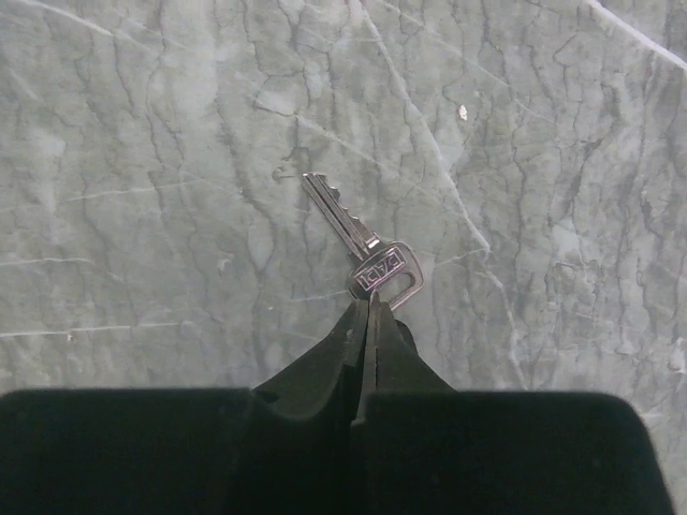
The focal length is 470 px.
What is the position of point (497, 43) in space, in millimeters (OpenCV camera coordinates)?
(48, -66, 139)

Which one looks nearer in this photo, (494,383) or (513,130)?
(513,130)

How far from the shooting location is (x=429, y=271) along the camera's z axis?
158 millimetres

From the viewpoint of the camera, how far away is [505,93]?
143 mm

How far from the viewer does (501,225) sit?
155mm

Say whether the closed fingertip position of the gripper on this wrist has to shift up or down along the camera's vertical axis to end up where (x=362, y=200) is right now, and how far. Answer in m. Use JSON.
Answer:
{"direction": "up", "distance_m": 0.036}

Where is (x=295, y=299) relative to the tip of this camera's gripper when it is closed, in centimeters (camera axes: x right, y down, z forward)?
(-2.4, -0.4, 0.7)

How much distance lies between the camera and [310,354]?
0.099 m

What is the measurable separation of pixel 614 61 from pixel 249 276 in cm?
13.8

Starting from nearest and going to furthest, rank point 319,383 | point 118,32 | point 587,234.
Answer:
1. point 319,383
2. point 118,32
3. point 587,234

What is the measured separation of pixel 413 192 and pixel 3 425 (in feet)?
0.422

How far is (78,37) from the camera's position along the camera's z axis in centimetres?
13.1

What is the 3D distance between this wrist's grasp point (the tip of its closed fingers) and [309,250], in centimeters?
2.8

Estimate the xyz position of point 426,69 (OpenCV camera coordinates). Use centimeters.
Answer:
(2.5, -5.7, 14.0)

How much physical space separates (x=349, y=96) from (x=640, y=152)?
0.103m

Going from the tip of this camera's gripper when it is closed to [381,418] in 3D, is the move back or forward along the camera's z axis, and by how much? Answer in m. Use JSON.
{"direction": "back", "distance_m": 0.117}

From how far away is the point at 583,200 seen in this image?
155 millimetres

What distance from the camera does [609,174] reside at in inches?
6.04

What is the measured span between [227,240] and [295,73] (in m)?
0.055

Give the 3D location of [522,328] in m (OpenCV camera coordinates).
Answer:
(0.066, 0.026, 0.167)

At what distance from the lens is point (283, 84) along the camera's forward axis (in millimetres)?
138

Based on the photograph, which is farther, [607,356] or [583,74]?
[607,356]

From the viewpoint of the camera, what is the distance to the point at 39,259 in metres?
0.146

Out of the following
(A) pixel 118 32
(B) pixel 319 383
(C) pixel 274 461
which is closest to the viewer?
(C) pixel 274 461

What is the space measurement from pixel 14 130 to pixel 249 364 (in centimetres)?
9.6

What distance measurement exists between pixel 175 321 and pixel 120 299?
0.057 ft

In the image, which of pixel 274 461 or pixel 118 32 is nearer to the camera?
pixel 274 461
